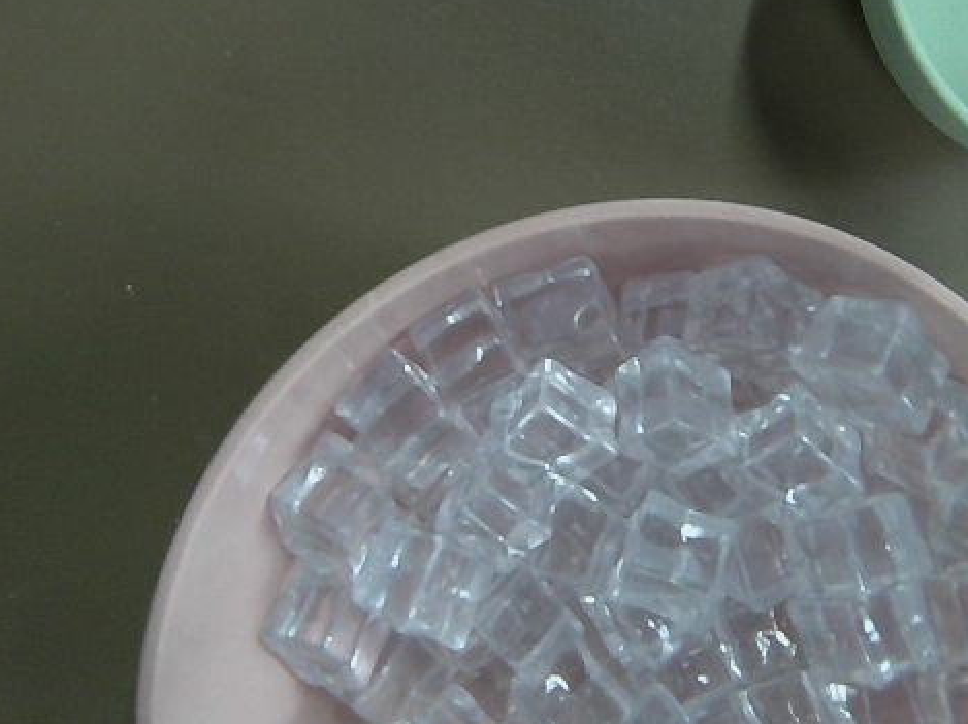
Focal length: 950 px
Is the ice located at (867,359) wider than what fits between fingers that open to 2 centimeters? Yes.
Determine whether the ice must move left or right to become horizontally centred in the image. Left.
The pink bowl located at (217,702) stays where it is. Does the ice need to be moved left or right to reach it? Left.
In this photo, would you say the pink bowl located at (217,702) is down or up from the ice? Down.
